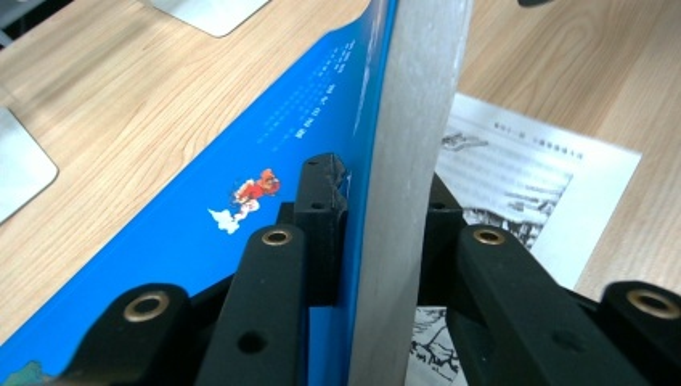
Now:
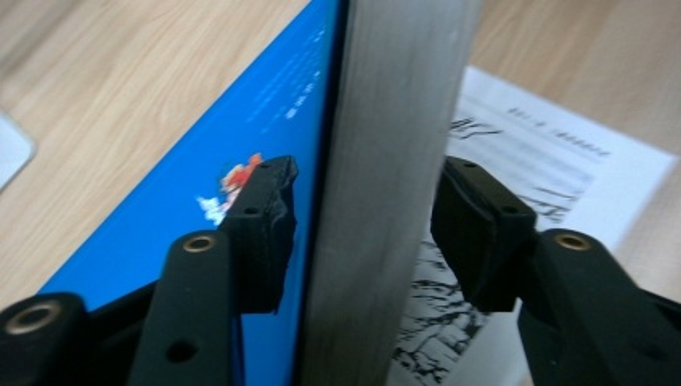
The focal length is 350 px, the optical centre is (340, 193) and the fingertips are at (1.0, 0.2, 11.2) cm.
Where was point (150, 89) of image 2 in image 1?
[178, 125]
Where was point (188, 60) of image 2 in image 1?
[218, 101]
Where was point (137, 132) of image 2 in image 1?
[160, 165]
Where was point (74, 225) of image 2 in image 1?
[85, 251]
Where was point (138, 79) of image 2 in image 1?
[168, 115]
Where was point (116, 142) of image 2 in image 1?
[138, 173]
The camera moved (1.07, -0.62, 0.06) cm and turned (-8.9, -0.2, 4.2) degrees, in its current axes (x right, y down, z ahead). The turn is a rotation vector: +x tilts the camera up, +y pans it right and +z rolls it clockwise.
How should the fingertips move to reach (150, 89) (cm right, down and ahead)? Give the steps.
In image 1: (178, 125)
Lens distortion: small
With the camera's turn undone = (178, 125) rotated by (8.9, 0.2, -4.2) degrees = (166, 79)
Parallax in x = 166 - 150 = 16 px
Pixels from centre = 166 - 340 = -174 px
Depth = (focal length * move right - pixels from centre * move ahead) / parallax = (350 * 1.07 - (-174) * 0.06) / 16 = (374.5 - (-10.44)) / 16 = 384.94 / 16 = 24.1 cm
Right of the camera ≈ -13.3 cm
Down from the camera ≈ -7.2 cm
Offset = (right, down, depth) - fingertips = (-13.3, -7.2, 24.1) - (1.0, 0.2, 11.2) = (-14.3, -7.4, 12.9) cm
Between the fingers? no
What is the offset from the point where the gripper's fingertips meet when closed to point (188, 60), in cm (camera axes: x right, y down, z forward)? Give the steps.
In image 1: (218, 101)
Lens distortion: small
With the camera's turn undone = (218, 101) rotated by (8.9, 0.2, -4.2) degrees = (204, 50)
Parallax in x = 204 - 188 = 16 px
Pixels from centre = 204 - 340 = -136 px
Depth = (focal length * move right - pixels from centre * move ahead) / parallax = (350 * 1.07 - (-136) * 0.06) / 16 = (374.5 - (-8.16)) / 16 = 382.66 / 16 = 23.9 cm
Right of the camera ≈ -10.5 cm
Down from the camera ≈ -9.2 cm
Offset = (right, down, depth) - fingertips = (-10.5, -9.2, 23.9) - (1.0, 0.2, 11.2) = (-11.5, -9.4, 12.7) cm
Between the fingers? no
